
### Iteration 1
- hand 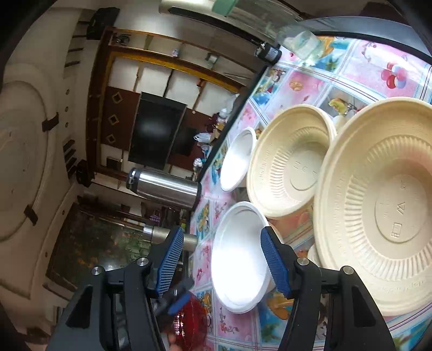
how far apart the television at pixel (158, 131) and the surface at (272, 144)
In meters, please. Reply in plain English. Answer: The estimated distance from the surface at (272, 144) to the television at pixel (158, 131) is 2.44 metres.

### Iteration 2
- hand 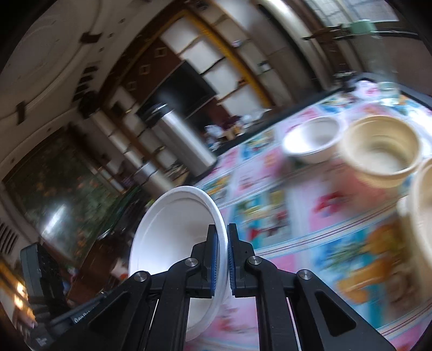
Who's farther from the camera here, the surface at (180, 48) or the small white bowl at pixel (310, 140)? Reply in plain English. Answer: Between the surface at (180, 48) and the small white bowl at pixel (310, 140), the greater distance from the camera belongs to the surface at (180, 48).

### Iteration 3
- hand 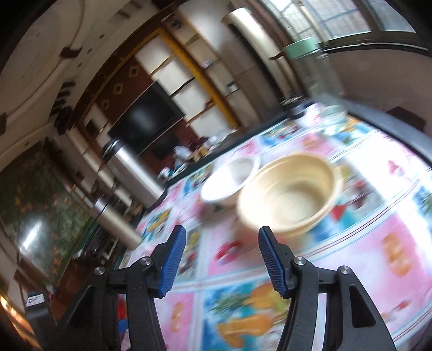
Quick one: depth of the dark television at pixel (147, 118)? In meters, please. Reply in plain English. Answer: The distance from the camera to the dark television at pixel (147, 118) comes out to 2.15 metres.
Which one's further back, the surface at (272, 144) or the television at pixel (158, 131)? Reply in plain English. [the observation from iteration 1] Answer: Comparing the television at pixel (158, 131) and the surface at (272, 144), the more distant object is the television at pixel (158, 131).
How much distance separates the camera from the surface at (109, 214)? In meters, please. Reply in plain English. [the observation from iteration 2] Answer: Looking through the camera, the surface at (109, 214) is about 2.67 metres away.
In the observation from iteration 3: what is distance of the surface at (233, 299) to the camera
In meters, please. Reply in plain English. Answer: The surface at (233, 299) sits 0.18 metres from the camera.
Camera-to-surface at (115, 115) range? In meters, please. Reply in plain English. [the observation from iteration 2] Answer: The surface at (115, 115) is at a depth of 2.46 metres.
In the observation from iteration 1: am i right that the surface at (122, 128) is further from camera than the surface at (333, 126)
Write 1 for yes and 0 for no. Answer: 1
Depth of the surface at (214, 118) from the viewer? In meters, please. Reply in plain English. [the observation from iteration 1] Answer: Seen from the camera, the surface at (214, 118) lies at a depth of 2.28 metres.
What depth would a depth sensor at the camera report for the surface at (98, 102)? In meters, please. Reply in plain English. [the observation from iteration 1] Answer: Seen from the camera, the surface at (98, 102) lies at a depth of 1.80 metres.
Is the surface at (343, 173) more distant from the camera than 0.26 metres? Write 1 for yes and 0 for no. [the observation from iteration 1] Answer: 0
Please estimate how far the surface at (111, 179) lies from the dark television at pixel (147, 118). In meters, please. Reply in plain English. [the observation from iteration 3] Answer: Measured point to point, the surface at (111, 179) and the dark television at pixel (147, 118) are 1.54 metres apart.
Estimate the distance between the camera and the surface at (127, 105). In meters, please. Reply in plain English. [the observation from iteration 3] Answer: The surface at (127, 105) lies at roughly 2.09 metres from the camera.
